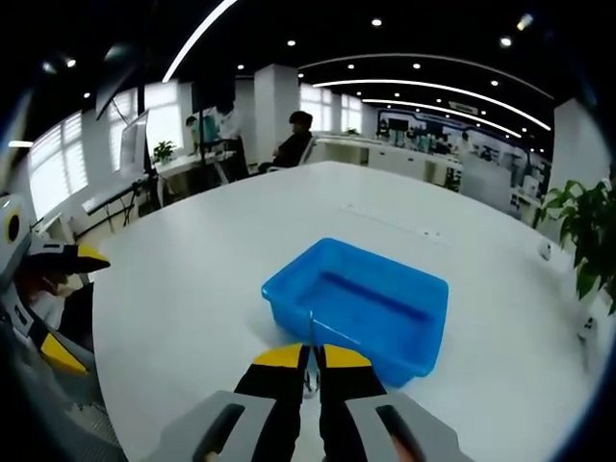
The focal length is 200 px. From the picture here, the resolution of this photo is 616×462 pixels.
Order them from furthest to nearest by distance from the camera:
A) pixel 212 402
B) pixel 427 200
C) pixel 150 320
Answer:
pixel 427 200 → pixel 150 320 → pixel 212 402

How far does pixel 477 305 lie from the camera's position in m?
0.214

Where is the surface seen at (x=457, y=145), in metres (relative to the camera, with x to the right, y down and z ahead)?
(3.267, -2.213, 3.250)

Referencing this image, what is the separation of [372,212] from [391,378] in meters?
0.391

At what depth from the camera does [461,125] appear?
10.858ft

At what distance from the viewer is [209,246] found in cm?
34.1

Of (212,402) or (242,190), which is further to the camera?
(242,190)

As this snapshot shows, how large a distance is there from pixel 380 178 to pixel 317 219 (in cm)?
48.5

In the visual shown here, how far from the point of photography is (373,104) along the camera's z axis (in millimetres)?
4560

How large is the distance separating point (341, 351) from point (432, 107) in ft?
19.205

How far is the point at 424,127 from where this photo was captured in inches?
152.24

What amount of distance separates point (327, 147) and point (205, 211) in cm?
297.9

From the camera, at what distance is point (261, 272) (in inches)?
11.27

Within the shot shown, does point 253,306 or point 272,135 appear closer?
point 253,306

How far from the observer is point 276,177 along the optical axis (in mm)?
743

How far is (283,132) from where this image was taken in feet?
11.276

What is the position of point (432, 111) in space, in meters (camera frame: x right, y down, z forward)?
(3.080, -3.391, 3.623)

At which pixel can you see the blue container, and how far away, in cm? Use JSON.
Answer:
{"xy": [358, 303], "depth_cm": 23.3}
